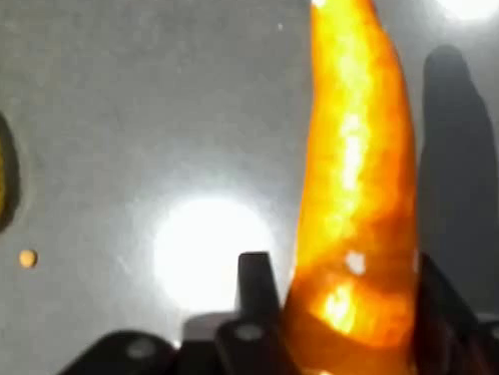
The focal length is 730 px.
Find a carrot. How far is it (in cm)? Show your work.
Position in the image: (350, 302)
Edges: (301, 210), (415, 210)
Span in the image = 415 - 301 = 114 px
Physical span ≈ 2.4 cm
Distance = focal length · physical span / span in the image = 730 · 2.4 / 114 = 15.4 cm
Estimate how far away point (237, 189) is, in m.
0.25
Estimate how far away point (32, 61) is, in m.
0.28
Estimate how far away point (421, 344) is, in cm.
15.5
